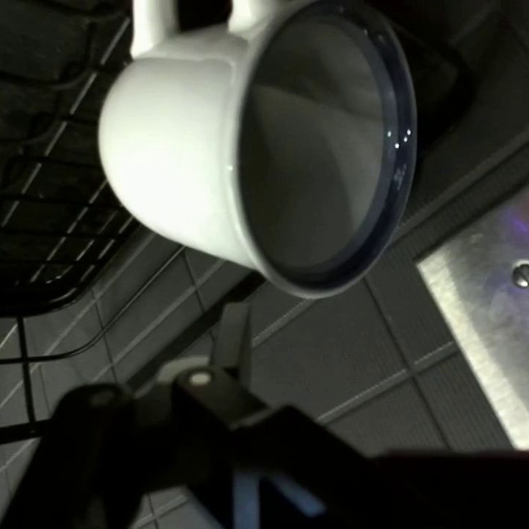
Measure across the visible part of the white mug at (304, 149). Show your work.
True size: about 11.4 cm
Edge pixels: (99, 149), (416, 149)
Apparent size = 416 - 99 = 317 px
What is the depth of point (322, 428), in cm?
9.1
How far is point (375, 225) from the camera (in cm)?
19.8
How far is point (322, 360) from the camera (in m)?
0.23
